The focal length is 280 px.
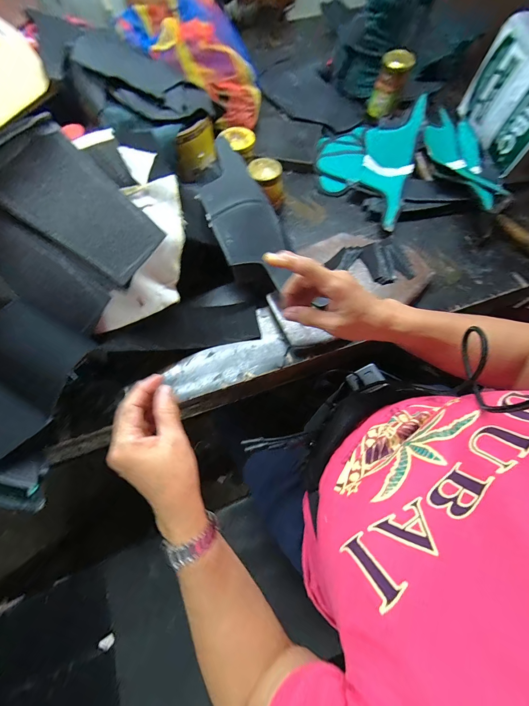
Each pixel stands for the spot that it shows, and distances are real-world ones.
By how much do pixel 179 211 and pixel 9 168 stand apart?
17.6 cm

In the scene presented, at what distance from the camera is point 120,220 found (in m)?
0.333

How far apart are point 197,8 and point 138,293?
639 mm

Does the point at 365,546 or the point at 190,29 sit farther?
the point at 190,29

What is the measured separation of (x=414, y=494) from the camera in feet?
0.729

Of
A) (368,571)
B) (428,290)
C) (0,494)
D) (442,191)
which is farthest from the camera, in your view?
(442,191)

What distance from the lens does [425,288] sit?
1.495 ft

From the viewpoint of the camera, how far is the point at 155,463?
10.23 inches

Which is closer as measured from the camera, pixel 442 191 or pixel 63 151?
pixel 63 151

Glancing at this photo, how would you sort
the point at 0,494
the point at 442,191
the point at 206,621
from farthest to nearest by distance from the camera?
the point at 442,191, the point at 0,494, the point at 206,621

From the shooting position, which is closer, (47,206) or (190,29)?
(47,206)

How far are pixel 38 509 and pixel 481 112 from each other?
95.4cm

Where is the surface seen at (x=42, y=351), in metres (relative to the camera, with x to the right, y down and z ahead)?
(-0.258, -0.002, 0.331)

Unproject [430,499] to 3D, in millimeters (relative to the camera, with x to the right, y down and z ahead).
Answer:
(125, 109, 213)

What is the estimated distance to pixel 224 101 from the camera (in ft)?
1.886

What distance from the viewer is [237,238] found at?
406mm

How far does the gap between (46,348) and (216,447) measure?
81.1 centimetres

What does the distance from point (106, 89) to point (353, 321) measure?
1.777 ft

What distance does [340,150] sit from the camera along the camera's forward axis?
581 millimetres

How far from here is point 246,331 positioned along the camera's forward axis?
1.457ft

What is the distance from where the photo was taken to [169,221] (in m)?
0.369

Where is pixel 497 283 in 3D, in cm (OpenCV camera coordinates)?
(38.8, -11.6, 47.2)

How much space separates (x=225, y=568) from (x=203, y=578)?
0.080 feet
